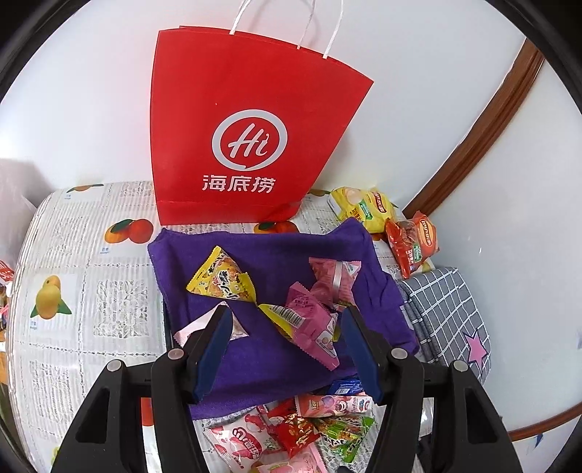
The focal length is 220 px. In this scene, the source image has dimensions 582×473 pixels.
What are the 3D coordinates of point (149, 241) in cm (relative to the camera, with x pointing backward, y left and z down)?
(-27.9, 19.9, -1.7)

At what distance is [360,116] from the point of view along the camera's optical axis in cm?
34.4

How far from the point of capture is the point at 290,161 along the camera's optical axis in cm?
26.2

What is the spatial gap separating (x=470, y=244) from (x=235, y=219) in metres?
0.623

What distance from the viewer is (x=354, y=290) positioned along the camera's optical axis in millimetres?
348

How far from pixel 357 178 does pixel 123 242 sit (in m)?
0.492

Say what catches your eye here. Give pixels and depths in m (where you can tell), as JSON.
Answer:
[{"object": "folded grey checked cloth", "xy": [447, 313], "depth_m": 0.375}, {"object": "fruit-print tablecloth", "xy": [73, 262]}, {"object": "red paper bag", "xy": [247, 138], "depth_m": 0.217}, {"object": "purple cloth", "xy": [276, 251], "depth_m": 0.324}, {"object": "small white packet", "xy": [238, 328], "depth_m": 0.250}, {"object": "yellow triangular snack", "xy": [222, 278], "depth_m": 0.237}]

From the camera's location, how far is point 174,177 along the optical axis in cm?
23.6

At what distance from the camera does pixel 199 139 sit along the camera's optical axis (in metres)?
0.200

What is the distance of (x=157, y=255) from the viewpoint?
9.32 inches

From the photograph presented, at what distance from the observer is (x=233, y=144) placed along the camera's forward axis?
21.8cm

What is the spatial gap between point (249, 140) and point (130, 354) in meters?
0.275

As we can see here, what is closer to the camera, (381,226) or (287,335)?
(287,335)

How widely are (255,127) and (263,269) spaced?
0.611 feet

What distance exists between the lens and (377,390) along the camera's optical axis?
0.062 m

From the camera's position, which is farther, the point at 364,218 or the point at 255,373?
the point at 364,218

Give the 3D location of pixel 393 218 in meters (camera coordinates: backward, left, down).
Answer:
(-0.464, -0.242, -0.079)

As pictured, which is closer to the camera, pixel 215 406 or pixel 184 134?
pixel 215 406
